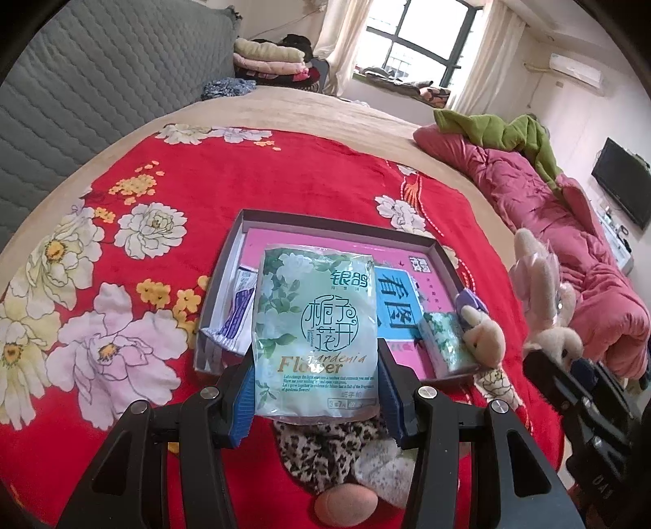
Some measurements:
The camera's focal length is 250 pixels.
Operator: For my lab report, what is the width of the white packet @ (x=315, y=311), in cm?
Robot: About 5.3 cm, judging by the image.
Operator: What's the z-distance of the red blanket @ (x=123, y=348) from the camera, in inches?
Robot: I'd estimate 6.5 in.
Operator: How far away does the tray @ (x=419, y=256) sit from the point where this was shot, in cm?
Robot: Its depth is about 37.7 cm.
